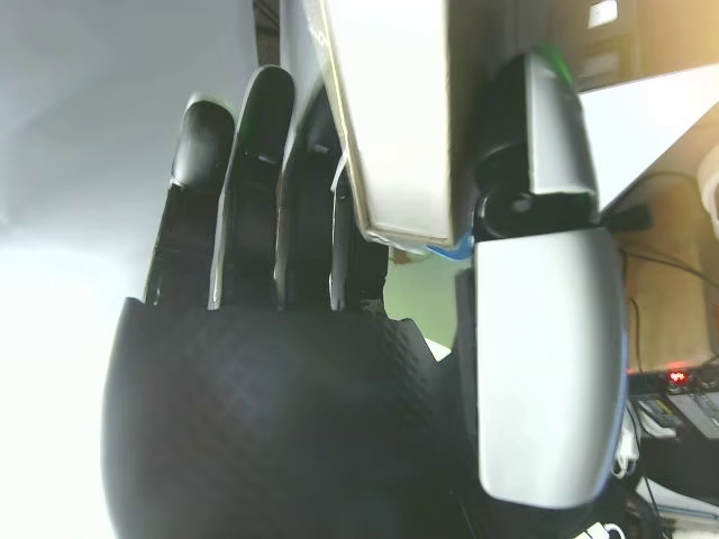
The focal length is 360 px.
| point (x=645, y=364) observed depth | 24.1 inches |
| point-to-point distance point (x=657, y=221)–point (x=693, y=182) | 3.8 inches |
| camera range to point (x=693, y=182) | 27.1 inches |
| point (x=629, y=420) distance from viewpoint | 27.4 inches |
| foreground pick, point (x=607, y=176) vs point (x=710, y=515) | point (x=607, y=176) |
| point (x=638, y=246) distance to camera | 29.4 inches |
